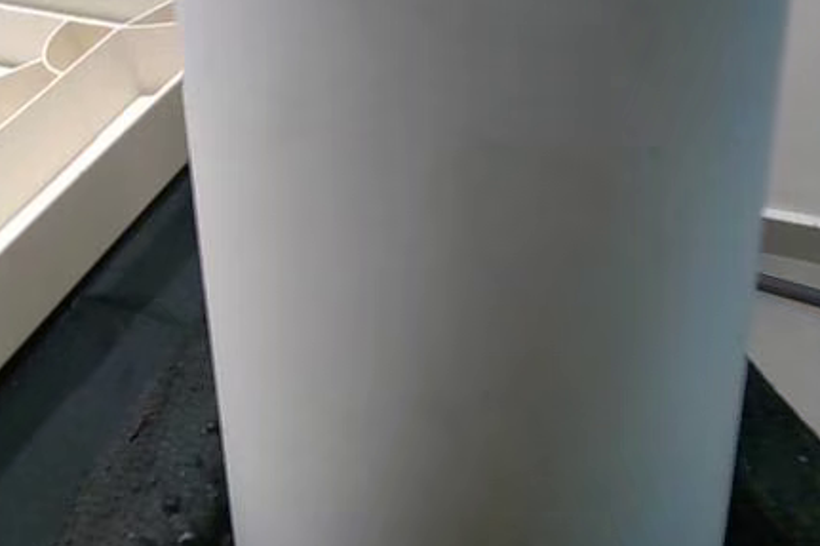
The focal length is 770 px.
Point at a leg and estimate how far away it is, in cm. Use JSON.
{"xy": [482, 259], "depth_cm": 5.3}
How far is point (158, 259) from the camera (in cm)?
25.1
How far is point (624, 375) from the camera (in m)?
0.055
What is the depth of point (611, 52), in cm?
4.9
